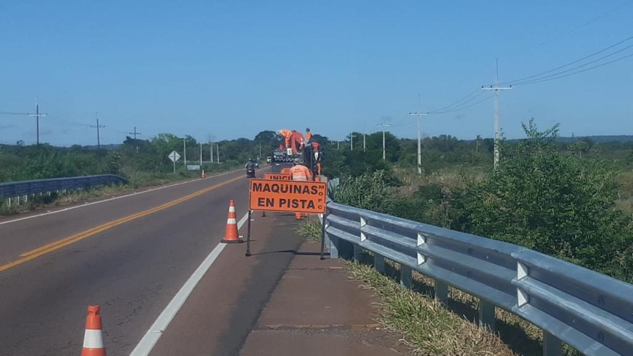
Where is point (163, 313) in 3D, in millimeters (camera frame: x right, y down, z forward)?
(-1769, 1562, 8719)

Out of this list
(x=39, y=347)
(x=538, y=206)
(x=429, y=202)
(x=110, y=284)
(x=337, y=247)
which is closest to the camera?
(x=39, y=347)

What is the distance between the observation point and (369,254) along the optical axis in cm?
1288

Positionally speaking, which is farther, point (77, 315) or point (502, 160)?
point (502, 160)

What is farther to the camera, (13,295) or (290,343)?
(13,295)

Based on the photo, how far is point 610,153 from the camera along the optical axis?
47.7 m

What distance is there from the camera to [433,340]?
22.9 feet

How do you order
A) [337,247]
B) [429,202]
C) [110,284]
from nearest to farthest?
[110,284]
[337,247]
[429,202]

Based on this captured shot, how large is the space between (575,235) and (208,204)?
14.6 metres

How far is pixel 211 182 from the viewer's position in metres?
51.0

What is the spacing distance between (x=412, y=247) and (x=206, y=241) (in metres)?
7.75

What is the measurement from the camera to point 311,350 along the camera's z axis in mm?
7168

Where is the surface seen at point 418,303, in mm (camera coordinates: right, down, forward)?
(1131, 1393, 8391)

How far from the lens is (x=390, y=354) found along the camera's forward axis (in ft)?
23.0

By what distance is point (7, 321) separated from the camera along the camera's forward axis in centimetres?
845

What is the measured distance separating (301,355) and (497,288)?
1.90 meters

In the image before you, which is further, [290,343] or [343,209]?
[343,209]

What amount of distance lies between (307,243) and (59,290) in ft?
20.0

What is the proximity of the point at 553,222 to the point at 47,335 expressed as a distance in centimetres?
1238

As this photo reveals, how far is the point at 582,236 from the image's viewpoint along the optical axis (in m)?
16.8

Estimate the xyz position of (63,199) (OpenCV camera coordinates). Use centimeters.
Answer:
(-963, 83, 2867)

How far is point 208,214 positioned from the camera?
75.5 ft

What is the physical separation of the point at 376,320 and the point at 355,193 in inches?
452
